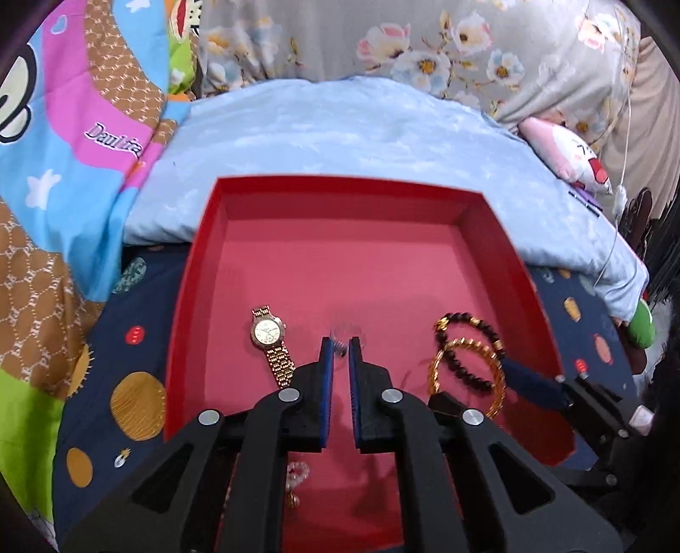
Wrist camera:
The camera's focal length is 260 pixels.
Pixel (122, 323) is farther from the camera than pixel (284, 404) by 98mm.
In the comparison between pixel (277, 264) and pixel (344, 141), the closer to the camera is pixel (277, 264).
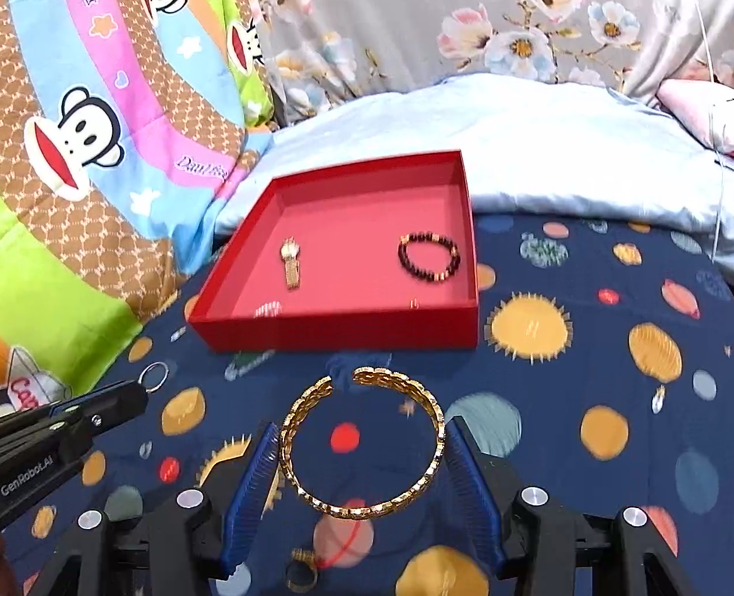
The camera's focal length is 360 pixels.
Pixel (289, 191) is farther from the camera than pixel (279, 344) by 167mm.
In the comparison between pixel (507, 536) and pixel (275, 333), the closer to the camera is pixel (507, 536).
